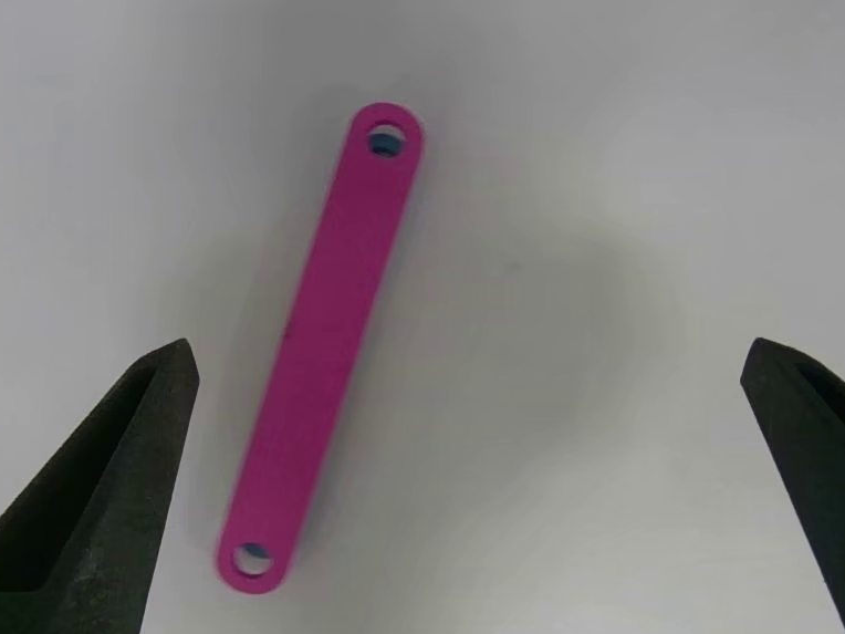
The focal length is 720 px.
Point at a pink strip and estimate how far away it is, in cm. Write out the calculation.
Pixel: (352, 247)
Endpoints: (242, 591), (396, 107)
Size in the image = sqrt((396 - 242)^2 + (591 - 107)^2) = 508 px
True size: about 12.7 cm
Depth = focal length * true size / size in the image = 720 * 12.7 / 508 = 18.0 cm
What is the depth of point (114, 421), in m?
0.10
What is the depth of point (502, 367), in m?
0.20
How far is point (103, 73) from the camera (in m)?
0.19
